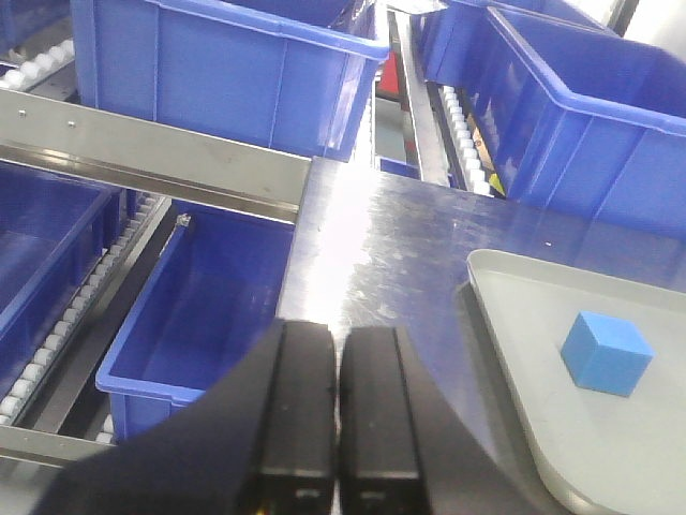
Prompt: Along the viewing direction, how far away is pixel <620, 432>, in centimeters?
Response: 29.9

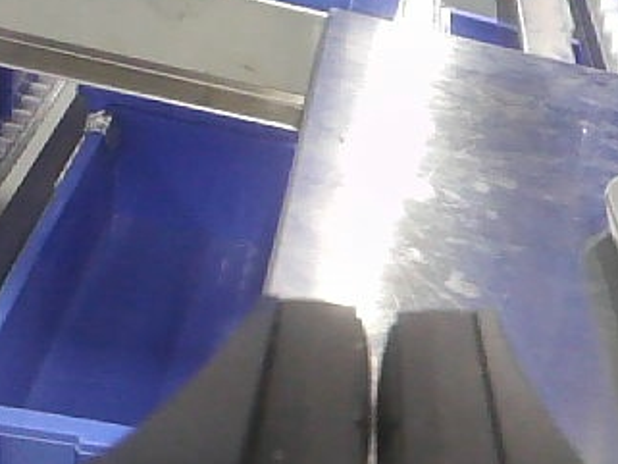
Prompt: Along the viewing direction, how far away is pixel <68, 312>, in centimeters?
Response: 103.1

